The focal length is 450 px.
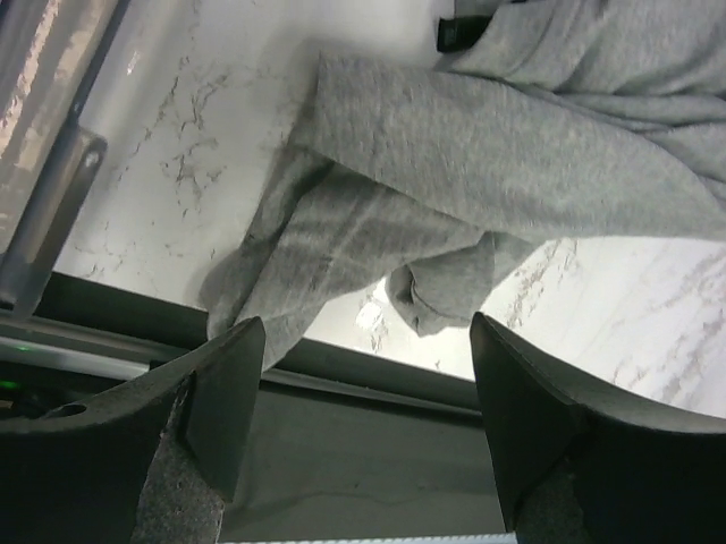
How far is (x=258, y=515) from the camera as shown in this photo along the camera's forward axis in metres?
0.271

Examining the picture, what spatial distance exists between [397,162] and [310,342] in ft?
0.358

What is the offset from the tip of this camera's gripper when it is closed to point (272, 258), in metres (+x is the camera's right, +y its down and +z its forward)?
(-0.039, -0.025, 0.037)

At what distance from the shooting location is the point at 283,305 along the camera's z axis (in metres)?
0.188

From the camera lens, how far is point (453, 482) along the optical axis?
34.3cm

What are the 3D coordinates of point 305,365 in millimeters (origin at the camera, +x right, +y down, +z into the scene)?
(-34, 49, 238)

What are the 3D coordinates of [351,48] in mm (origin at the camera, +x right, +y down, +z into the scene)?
(-7, -87, 170)

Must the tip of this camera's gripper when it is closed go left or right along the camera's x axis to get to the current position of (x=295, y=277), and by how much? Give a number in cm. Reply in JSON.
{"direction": "left", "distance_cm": 2.9}

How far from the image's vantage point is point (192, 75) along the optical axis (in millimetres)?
154

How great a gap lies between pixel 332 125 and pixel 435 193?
0.047 m

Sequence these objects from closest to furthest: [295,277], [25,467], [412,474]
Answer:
[25,467] < [295,277] < [412,474]

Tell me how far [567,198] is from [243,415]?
0.170m

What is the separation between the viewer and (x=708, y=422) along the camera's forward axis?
2.64 inches

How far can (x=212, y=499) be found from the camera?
10.3 centimetres

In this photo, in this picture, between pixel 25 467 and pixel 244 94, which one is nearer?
pixel 25 467

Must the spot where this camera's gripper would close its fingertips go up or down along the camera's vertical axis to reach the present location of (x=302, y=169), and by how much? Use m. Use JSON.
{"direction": "up", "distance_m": 0.062}

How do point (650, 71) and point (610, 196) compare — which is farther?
point (610, 196)

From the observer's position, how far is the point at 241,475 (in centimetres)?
25.0

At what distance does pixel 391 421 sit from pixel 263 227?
0.160 metres

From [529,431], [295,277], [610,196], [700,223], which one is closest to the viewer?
[529,431]

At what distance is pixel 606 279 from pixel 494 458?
0.733 feet

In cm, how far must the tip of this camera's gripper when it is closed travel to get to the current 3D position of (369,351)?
10.4

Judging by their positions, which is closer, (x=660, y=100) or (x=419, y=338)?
(x=660, y=100)

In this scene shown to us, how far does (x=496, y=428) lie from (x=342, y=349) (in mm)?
130

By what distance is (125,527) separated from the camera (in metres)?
0.070

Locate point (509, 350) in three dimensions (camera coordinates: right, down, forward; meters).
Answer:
(0.035, 0.019, 0.111)

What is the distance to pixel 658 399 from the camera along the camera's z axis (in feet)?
1.392
